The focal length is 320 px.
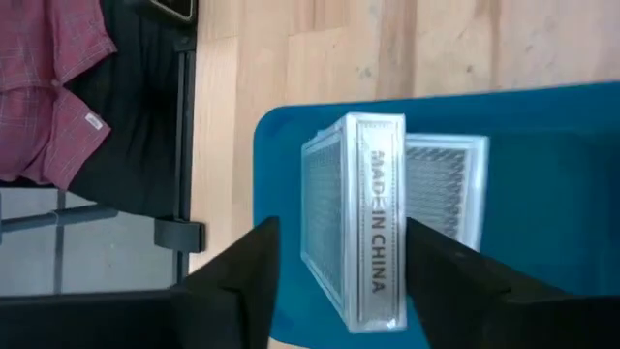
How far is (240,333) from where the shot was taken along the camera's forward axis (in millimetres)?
62

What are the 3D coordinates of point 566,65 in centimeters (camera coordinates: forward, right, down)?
(16.8, 13.9, -6.0)

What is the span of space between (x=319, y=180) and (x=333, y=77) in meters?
0.116

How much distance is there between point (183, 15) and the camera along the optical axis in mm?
254

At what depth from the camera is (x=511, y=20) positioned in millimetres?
178

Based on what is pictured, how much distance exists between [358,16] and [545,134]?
0.448 feet

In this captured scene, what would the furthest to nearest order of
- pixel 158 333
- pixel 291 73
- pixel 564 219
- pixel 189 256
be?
pixel 189 256 > pixel 291 73 > pixel 564 219 > pixel 158 333

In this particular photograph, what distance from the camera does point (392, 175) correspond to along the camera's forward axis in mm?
95

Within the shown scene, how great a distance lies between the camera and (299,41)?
9.12 inches

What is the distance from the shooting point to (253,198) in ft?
0.553

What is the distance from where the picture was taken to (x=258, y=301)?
0.074 m

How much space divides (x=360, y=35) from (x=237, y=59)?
10.2 cm

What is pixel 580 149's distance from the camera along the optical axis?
0.167m

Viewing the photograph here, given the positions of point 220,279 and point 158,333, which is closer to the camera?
point 158,333

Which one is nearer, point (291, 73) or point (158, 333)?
point (158, 333)

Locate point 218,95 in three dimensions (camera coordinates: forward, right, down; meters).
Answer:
(0.261, -0.078, -0.067)

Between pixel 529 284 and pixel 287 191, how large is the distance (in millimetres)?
135
